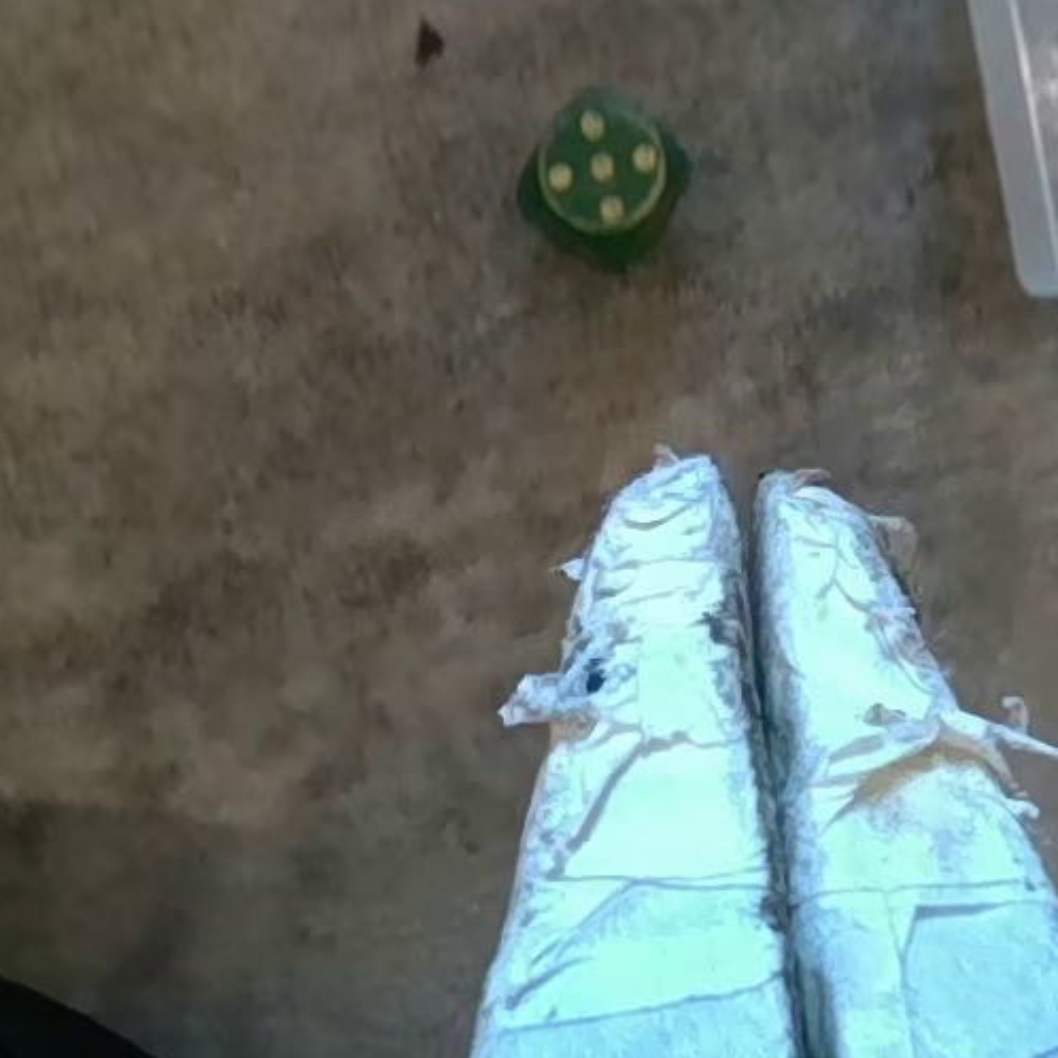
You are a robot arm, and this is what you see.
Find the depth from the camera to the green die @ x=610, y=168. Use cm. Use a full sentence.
From where the picture was taken, the green die @ x=610, y=168 is about 49.0 cm away.
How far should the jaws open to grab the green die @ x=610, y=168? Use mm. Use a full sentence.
The green die @ x=610, y=168 has a width of 53 mm.
